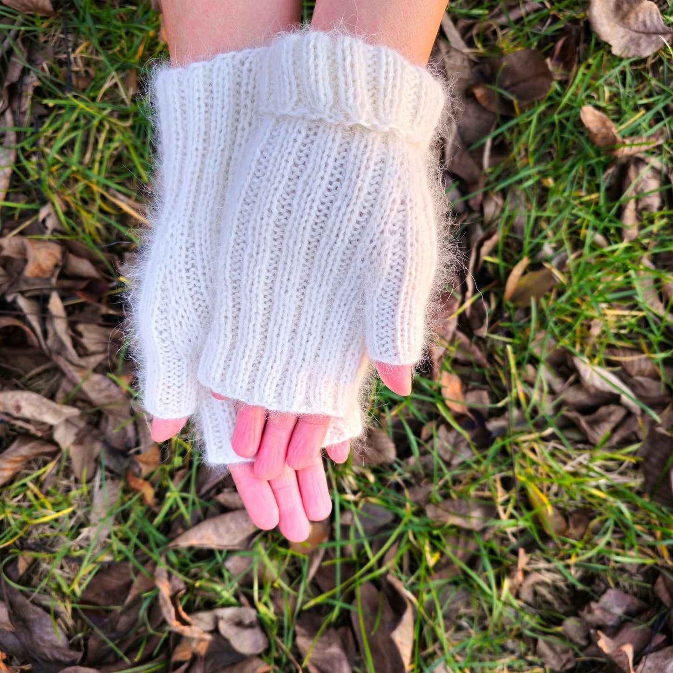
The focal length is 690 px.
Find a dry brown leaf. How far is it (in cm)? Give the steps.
Position in the image: (404, 619)
Edge pixels: (394, 574), (408, 669)
Span in the image = √((408 − 394)² + (669 − 574)²) = 96 px
Actual span ≈ 5.4 cm
Distance from the camera = focal length × actual span / span in the image = 690 × 5.4 / 96 = 38.8 cm
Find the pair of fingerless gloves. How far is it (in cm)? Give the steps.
Position in the image: (286, 232)
Edge pixels: (222, 461), (340, 37)
Span in the image = √((340 − 222)² + (461 − 37)²) = 440 px
Actual span ≈ 20.6 cm
Distance from the camera = focal length × actual span / span in the image = 690 × 20.6 / 440 = 32.3 cm
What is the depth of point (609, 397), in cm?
41.2
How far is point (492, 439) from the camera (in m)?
0.413
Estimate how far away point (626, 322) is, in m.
0.413
